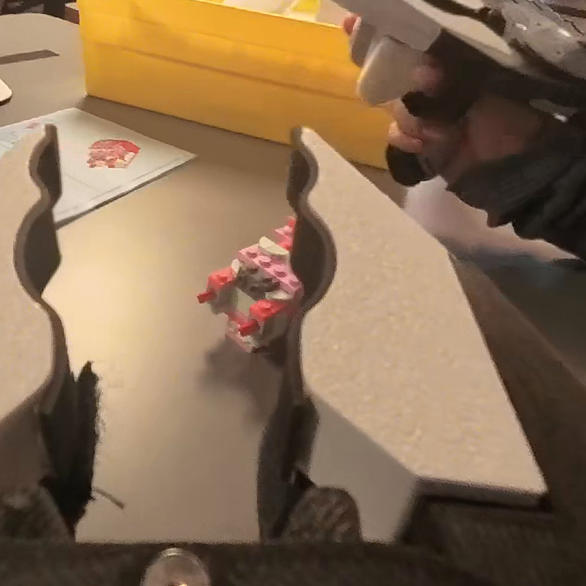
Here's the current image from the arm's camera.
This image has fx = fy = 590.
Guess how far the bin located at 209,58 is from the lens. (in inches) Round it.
Estimated at 17 inches.

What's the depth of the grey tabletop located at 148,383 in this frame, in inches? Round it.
Estimated at 9 inches.

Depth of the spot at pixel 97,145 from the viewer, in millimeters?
I'd say 388 millimeters.

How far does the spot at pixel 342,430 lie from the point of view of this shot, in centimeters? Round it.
Estimated at 7 centimeters.

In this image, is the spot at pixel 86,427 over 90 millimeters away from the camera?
Yes

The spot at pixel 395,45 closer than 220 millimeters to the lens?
No

